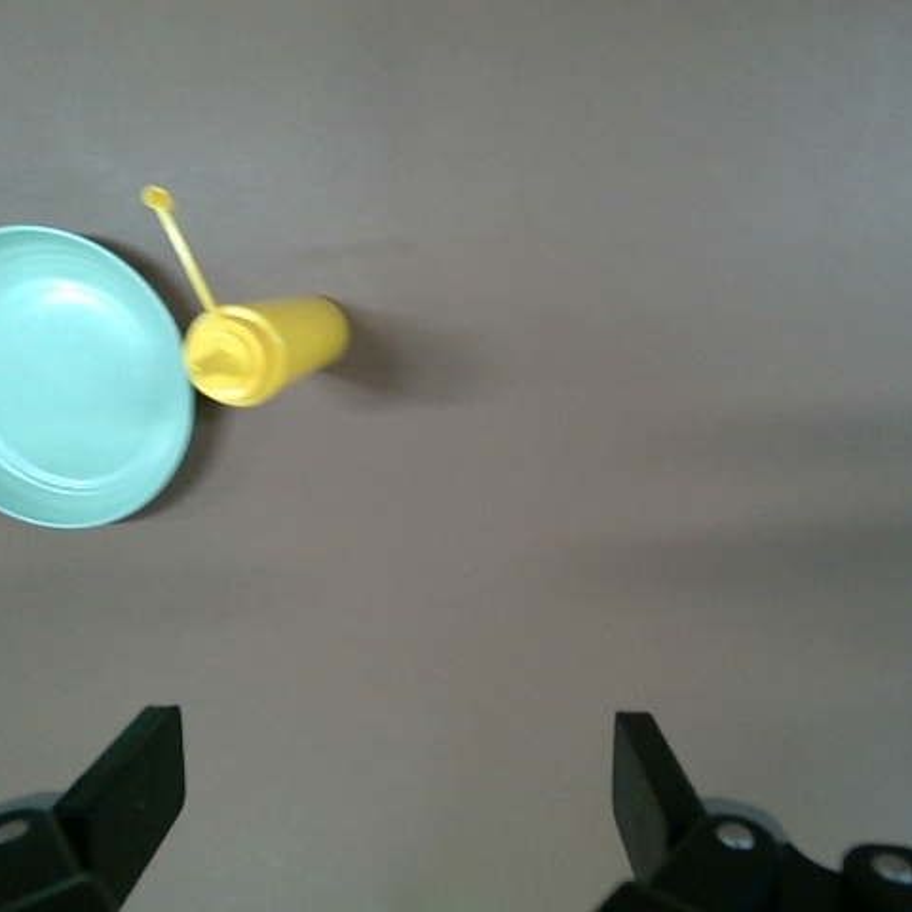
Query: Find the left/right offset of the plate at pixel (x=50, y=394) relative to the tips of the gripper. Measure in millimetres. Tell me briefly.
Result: 261 millimeters left, roughly.
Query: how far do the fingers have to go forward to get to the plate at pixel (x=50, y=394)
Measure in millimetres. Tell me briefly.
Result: 348 millimeters from the fingertips.
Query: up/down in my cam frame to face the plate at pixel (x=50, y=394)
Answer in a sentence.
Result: Nudge it up.
